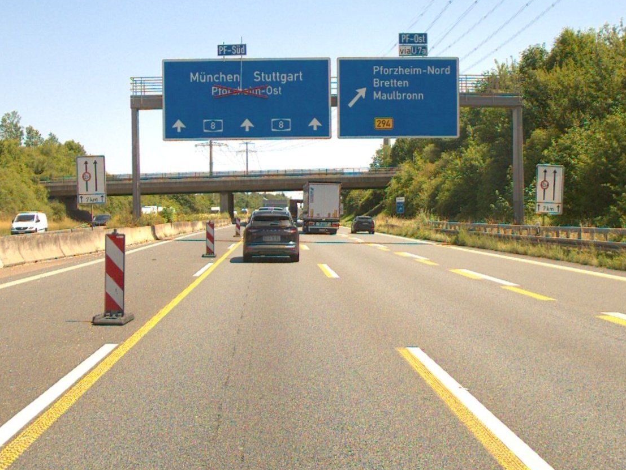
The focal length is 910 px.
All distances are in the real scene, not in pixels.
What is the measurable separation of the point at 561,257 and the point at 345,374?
2693 cm

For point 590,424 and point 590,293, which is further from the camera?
point 590,293

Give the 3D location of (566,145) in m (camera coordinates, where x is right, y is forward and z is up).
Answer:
(13.00, 47.18, 4.37)

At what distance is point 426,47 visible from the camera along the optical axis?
1996 inches

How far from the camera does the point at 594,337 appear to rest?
12.1 meters

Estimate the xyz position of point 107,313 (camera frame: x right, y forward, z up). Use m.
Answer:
(-2.87, 12.70, -1.04)

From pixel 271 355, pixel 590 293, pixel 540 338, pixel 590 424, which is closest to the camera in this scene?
pixel 590 424

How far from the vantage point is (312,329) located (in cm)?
1255

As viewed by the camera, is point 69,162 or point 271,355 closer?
point 271,355

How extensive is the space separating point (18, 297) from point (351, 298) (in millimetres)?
6110

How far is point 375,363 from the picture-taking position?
9.56 meters

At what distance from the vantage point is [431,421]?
22.9 feet

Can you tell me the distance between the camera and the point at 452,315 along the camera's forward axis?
47.3 feet

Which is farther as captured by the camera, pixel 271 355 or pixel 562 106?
pixel 562 106

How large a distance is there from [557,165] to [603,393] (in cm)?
4053

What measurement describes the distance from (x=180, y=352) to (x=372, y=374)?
239cm

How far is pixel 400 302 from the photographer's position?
16600 mm

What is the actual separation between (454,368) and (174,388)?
9.61ft

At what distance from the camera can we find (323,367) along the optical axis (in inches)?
365

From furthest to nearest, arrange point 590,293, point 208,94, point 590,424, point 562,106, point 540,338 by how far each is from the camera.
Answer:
point 562,106, point 208,94, point 590,293, point 540,338, point 590,424

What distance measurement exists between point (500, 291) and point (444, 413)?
1250 centimetres

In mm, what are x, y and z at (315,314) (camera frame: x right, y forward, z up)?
(31, 14237, -1176)

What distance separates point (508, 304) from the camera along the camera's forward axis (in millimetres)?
16263
